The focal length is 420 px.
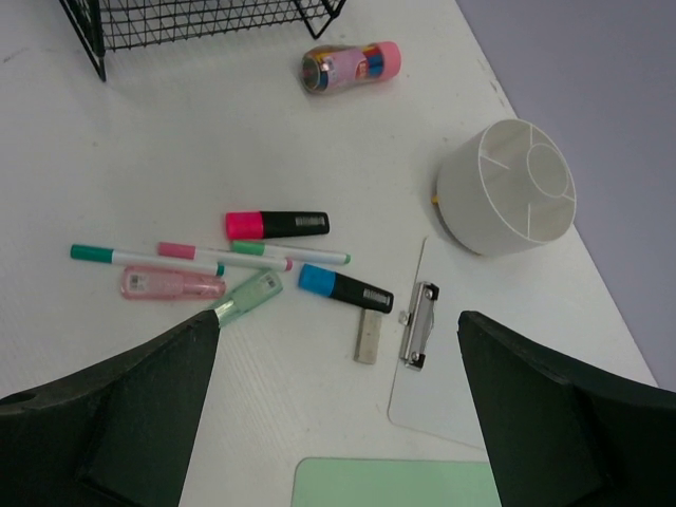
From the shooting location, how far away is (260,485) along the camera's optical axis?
13.95 inches

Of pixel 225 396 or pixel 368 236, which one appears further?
pixel 368 236

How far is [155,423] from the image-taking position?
0.099m

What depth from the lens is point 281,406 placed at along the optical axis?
0.377 m

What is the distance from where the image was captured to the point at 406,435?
42.3 centimetres

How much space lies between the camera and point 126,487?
8.6cm

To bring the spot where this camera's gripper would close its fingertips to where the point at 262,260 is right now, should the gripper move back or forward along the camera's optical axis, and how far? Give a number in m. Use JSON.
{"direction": "forward", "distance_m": 0.246}

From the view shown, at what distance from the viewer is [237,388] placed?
365 mm

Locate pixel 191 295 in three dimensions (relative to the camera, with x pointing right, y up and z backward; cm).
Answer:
(-13.2, -3.4, -36.2)

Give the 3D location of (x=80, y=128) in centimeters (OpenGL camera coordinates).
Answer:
(-23.0, 11.2, -36.1)

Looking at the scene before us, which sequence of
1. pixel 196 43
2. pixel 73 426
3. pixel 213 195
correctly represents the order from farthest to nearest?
pixel 196 43
pixel 213 195
pixel 73 426

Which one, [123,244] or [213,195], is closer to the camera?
[123,244]

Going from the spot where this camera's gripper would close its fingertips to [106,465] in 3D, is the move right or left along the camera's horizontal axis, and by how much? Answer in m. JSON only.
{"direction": "left", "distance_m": 0.043}

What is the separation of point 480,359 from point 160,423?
91 millimetres

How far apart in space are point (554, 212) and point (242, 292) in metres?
0.352

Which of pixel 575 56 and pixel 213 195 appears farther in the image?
pixel 575 56

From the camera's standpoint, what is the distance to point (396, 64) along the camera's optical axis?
49.7 centimetres

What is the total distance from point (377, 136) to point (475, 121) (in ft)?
0.564

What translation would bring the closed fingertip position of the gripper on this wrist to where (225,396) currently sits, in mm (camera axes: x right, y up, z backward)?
(-100, -98, -211)

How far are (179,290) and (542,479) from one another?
32.4 cm

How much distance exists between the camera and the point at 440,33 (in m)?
0.593

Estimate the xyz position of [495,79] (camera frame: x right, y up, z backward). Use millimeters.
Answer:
(230, 266, -621)

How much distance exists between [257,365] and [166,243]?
13.6cm

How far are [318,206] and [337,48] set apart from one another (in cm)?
17.8

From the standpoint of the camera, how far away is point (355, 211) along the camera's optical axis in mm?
461

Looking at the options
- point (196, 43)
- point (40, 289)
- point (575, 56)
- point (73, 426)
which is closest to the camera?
point (73, 426)

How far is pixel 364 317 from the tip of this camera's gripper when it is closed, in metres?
0.281
